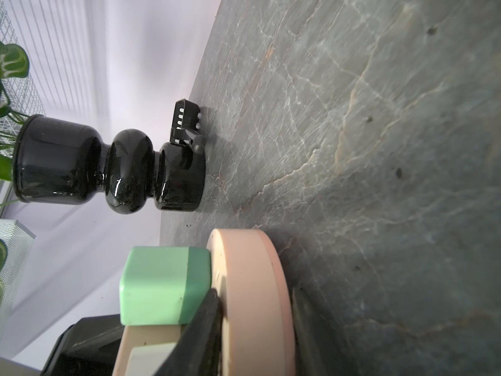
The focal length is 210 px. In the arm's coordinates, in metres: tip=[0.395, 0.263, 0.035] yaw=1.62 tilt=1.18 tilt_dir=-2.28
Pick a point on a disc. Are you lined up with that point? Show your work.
Disc: pixel (254, 293)
Spot straight below the gripper: (301, 295)
Offset right in the picture: about 0.016 m (as if seen from straight overhead; perspective puts the point's pixel left of the landing spot)
Offset up in the picture: about 0.009 m
Picture right, in the arm's axes = (cos(yaw), sin(yaw)) = (cos(1.62), sin(1.62)) = (-0.049, 0.999)
Picture up, in the arm's axes = (-sin(yaw), cos(yaw)) = (-0.999, -0.049)
Move = offset right * picture right + offset up * picture up = 0.016 * (-0.049, 0.999) + 0.009 * (-0.999, -0.049) = (-0.010, 0.016) m
New position = tip + move = (0.395, 0.263) + (-0.010, 0.016) = (0.385, 0.279) m
Length of the move = sqrt((-0.010)^2 + 0.016^2) = 0.019 m
Lined up (within 0.02 m)? 0.019 < 0.02, so yes
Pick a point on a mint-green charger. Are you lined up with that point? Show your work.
Mint-green charger: pixel (162, 286)
Spot straight below the gripper: (301, 295)
Offset right in the picture: about -0.025 m
Offset up in the picture: about 0.006 m
Picture right, in the arm's axes = (cos(yaw), sin(yaw)) = (cos(1.62), sin(1.62)) = (-0.049, 0.999)
Picture up, in the arm's axes = (-sin(yaw), cos(yaw)) = (-0.999, -0.049)
Move = offset right * picture right + offset up * picture up = -0.025 * (-0.049, 0.999) + 0.006 * (-0.999, -0.049) = (-0.005, -0.025) m
New position = tip + move = (0.395, 0.263) + (-0.005, -0.025) = (0.390, 0.238) m
Length of the move = sqrt((-0.005)^2 + (-0.025)^2) = 0.025 m
Lined up (within 0.02 m)? 0.025 >= 0.02, so no
